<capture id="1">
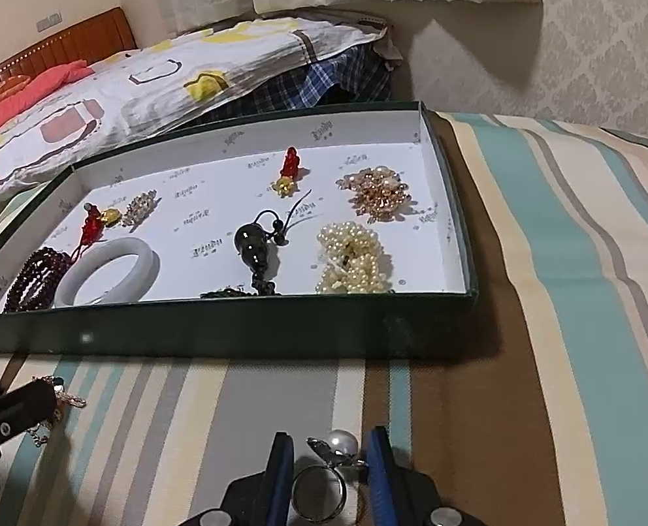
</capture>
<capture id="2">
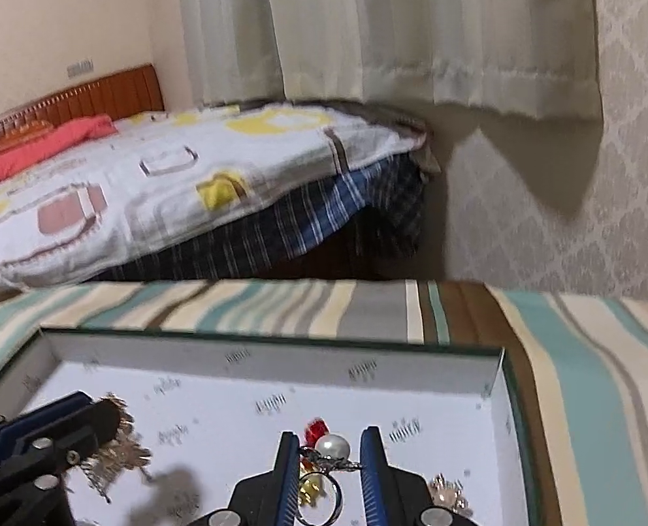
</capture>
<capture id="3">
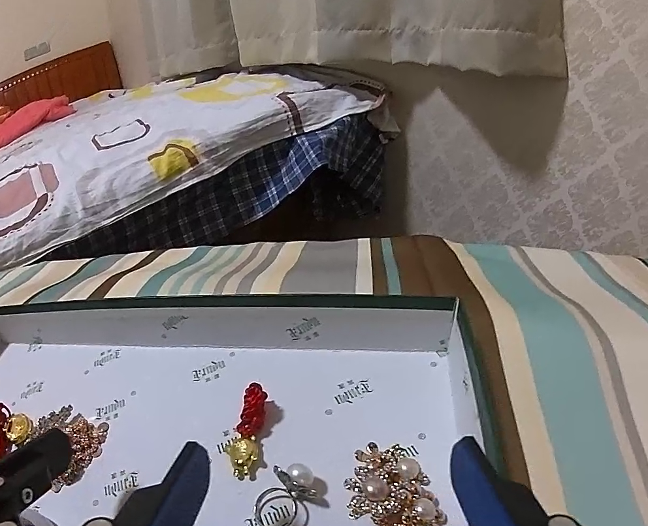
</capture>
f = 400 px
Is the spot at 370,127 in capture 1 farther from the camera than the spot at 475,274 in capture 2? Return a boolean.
False

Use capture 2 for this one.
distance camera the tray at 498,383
0.188 m.

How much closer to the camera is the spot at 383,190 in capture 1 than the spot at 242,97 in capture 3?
0.528 m.

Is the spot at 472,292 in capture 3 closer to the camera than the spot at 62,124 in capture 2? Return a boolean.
True

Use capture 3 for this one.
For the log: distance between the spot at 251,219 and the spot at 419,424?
0.596 m.

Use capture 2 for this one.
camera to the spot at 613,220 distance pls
0.554 m.

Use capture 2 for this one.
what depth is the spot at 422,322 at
0.266 m.

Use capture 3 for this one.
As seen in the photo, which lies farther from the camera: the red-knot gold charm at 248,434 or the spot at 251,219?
The spot at 251,219.

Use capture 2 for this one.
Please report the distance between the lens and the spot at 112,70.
2.143 m.

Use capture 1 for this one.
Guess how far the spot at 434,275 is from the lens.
0.179 m.

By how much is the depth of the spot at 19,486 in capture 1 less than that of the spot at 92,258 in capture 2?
0.416 m.

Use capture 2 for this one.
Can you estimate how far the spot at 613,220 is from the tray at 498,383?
0.564 m.

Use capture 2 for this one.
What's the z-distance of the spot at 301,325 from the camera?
0.266 m.

